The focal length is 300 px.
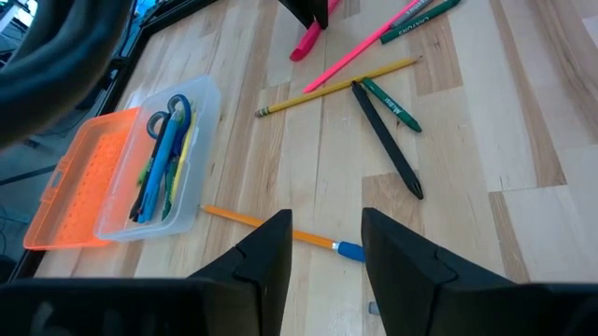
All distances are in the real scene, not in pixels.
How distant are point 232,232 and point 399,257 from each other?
24.7 centimetres

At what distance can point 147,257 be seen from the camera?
342 mm

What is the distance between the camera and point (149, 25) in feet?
2.218

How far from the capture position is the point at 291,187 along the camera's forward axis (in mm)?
293

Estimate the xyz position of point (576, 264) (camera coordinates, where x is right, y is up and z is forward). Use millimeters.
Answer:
(157, -53, 171)

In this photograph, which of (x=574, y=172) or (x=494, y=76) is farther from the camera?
(x=494, y=76)

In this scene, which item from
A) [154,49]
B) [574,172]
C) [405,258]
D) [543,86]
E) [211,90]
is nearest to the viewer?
[405,258]

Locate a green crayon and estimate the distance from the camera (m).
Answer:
[390,104], 0.275 m

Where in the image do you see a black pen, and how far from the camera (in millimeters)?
[389,141], 258 millimeters

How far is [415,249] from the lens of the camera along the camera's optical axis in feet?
0.239

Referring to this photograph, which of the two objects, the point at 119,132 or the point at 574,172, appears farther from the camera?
the point at 119,132

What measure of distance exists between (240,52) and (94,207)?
30.9 centimetres

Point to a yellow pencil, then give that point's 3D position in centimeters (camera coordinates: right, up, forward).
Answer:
[335, 86], at (3.7, 9.0, 32.2)

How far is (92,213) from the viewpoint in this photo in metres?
0.422

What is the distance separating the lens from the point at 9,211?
264.2cm

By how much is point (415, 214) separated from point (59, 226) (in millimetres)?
481

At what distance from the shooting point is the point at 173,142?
386mm

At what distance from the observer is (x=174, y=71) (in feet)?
1.768

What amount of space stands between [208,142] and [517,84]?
317mm

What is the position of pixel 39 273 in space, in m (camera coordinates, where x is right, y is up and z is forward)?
(-0.378, -0.149, 0.432)
